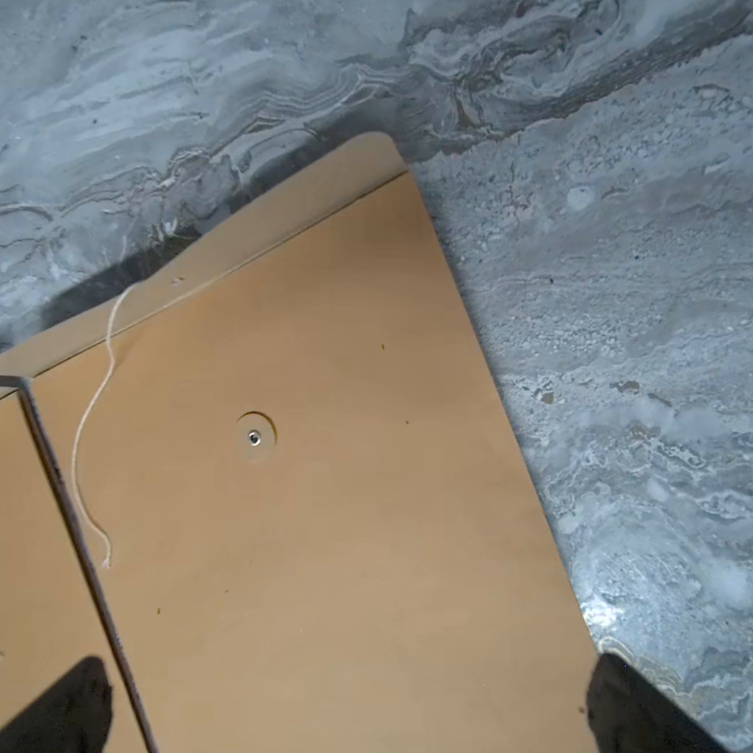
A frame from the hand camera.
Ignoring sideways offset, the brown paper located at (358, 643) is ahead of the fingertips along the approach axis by 4 inches.
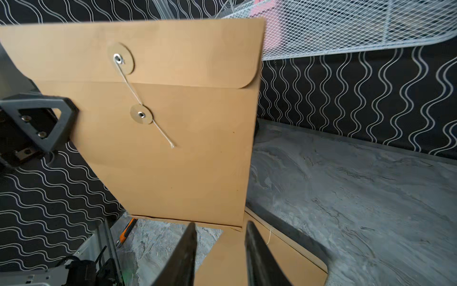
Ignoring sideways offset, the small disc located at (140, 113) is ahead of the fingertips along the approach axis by 4 inches.
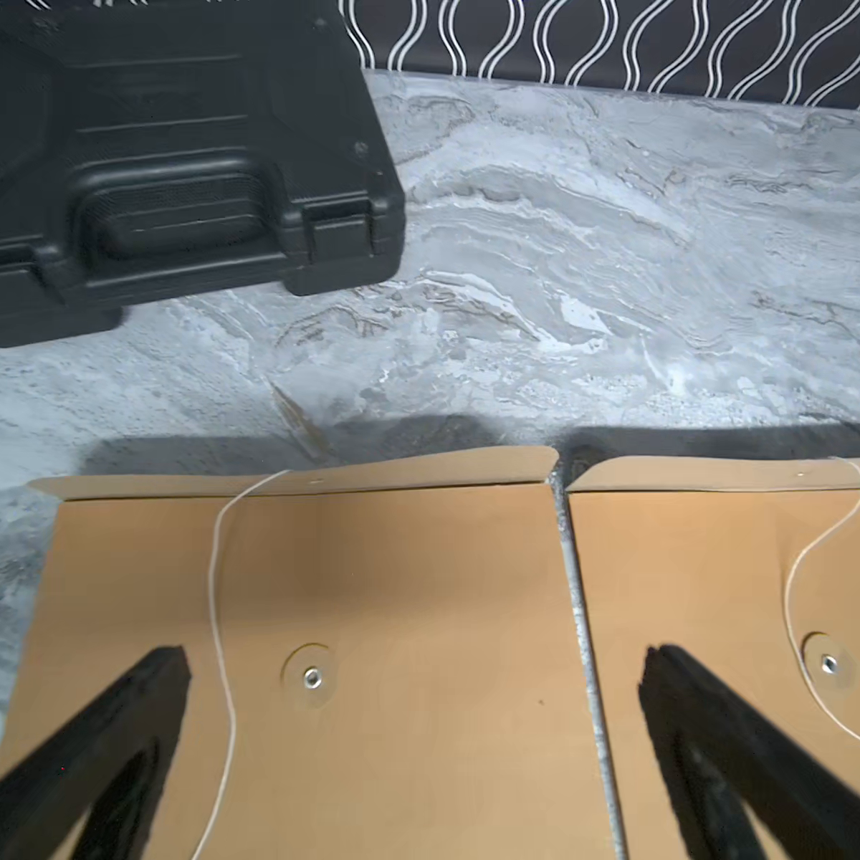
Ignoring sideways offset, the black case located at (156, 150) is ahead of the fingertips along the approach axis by 8 inches.
